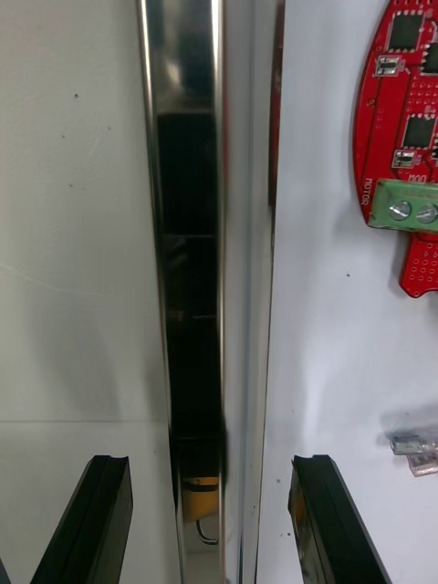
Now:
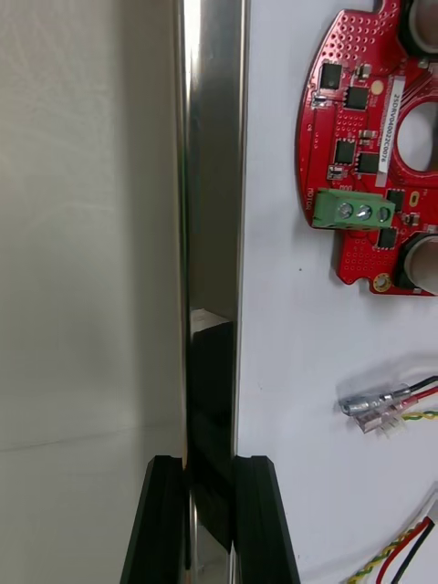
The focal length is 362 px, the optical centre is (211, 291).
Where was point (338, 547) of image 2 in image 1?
out of view
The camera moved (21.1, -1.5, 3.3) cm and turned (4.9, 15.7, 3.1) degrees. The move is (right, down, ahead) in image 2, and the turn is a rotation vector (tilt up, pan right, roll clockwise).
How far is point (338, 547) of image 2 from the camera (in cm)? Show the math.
Match in image 1: out of view, so can't triangulate
Depth by eye ≈ 16.9 cm
